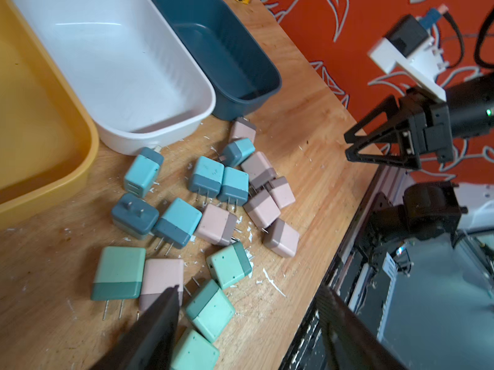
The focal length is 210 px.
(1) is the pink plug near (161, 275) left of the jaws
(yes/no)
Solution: Yes
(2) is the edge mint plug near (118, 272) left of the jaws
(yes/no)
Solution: Yes
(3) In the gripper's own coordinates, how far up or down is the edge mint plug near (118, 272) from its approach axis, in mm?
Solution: Down by 79 mm
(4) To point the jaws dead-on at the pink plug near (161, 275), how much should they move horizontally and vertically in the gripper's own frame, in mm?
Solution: Left by 88 mm / down by 94 mm
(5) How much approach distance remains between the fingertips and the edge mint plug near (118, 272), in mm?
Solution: 79 mm
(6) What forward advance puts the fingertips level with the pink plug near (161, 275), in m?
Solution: 0.089 m
